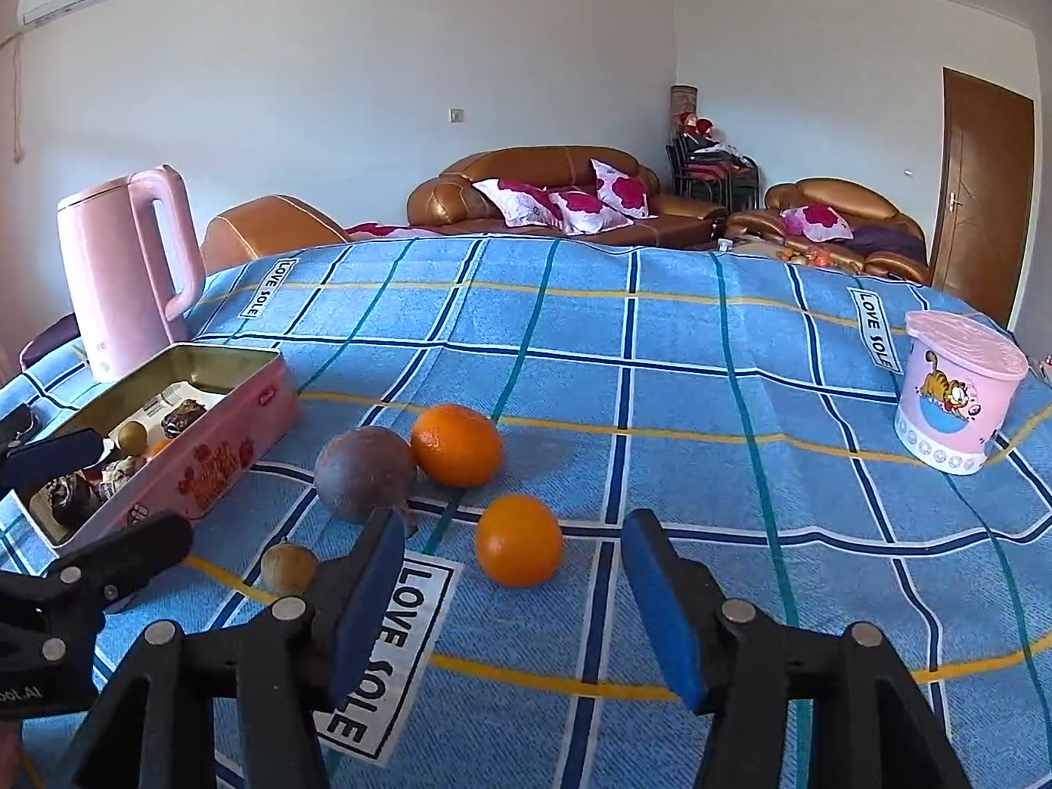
Q1. What's the distance from my viewpoint to the purple fruit at <363, 468>?
1) 0.192 m 2) 0.402 m
A1. 1)

Q2. What's the distance from my viewpoint to the orange at <519, 539>?
1) 0.171 m 2) 0.055 m 3) 0.302 m 4) 0.097 m
A2. 1)

Q3. Tell me the distance between the orange at <519, 539> and the purple fruit at <363, 468>.
1) 0.074 m 2) 0.326 m 3) 0.155 m 4) 0.685 m
A3. 1)

Q4. The orange at <519, 539>: how wide?
1) 0.058 m 2) 0.034 m
A4. 2)

